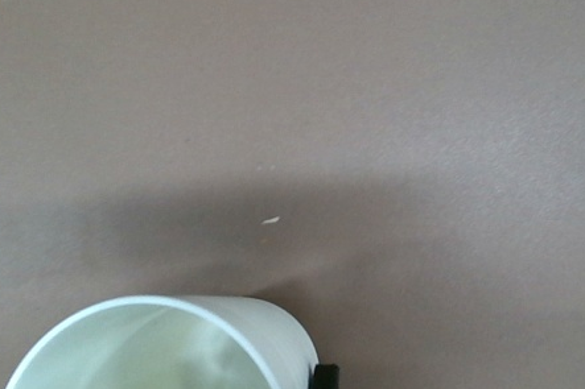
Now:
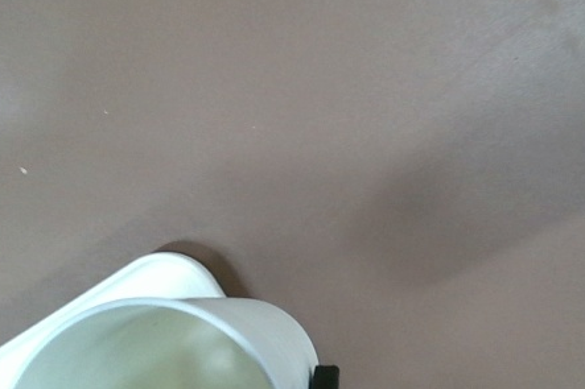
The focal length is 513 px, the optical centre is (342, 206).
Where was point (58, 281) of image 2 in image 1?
out of view
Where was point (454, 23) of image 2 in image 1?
out of view
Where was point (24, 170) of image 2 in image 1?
out of view
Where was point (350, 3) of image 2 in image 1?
out of view
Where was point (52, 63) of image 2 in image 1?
out of view
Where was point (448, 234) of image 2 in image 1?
out of view
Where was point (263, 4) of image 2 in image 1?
out of view
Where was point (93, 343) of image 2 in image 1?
moved
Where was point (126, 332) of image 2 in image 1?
moved
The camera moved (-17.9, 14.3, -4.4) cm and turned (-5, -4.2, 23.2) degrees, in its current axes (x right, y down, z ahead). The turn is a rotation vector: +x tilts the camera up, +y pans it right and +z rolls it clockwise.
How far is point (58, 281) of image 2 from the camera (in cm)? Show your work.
In image 1: out of view, so can't triangulate
Depth by eye ≈ 31.3 cm
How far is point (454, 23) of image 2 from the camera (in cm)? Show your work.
In image 1: out of view, so can't triangulate
Depth by eye ≈ 26.7 cm
